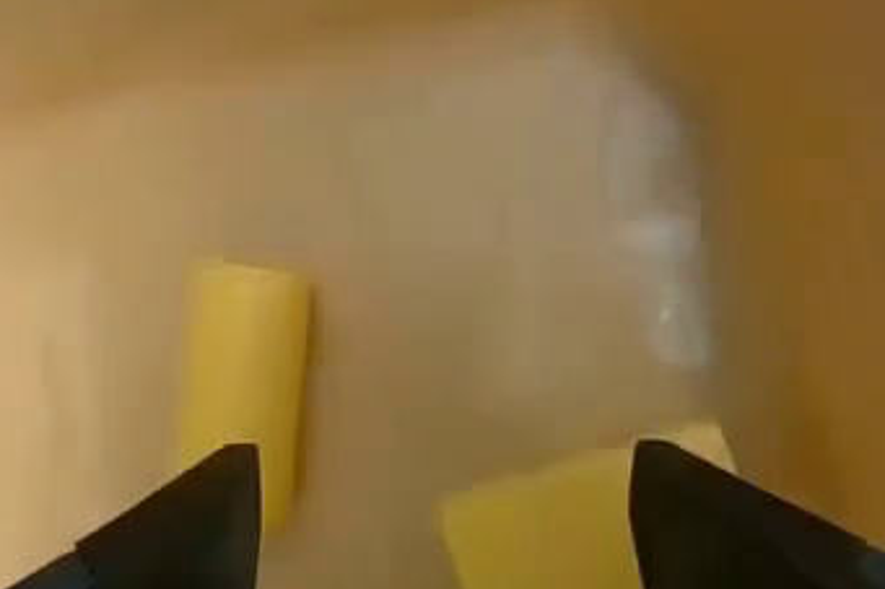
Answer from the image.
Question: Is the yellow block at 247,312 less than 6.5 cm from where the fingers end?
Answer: Nope.

